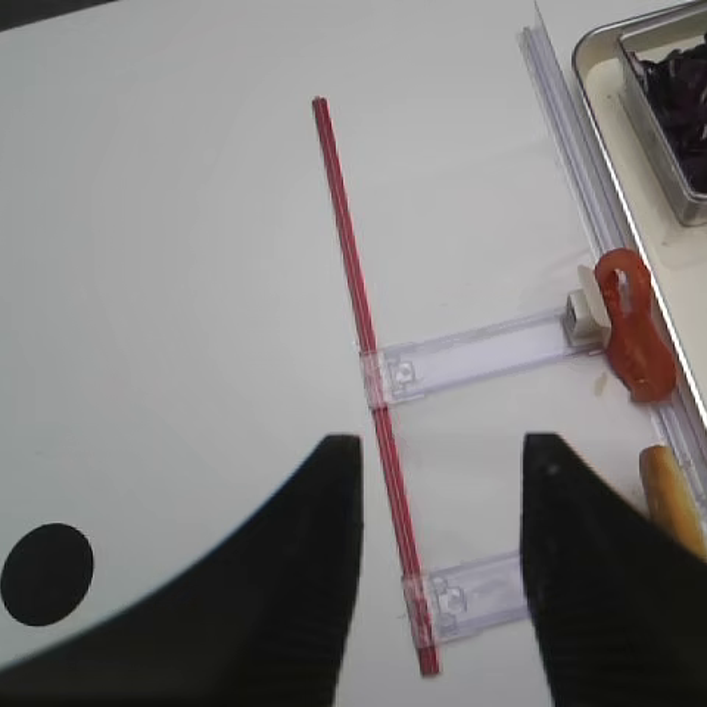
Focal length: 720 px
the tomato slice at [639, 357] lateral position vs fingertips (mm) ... right 121
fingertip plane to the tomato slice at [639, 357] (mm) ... 284
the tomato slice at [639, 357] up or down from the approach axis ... down
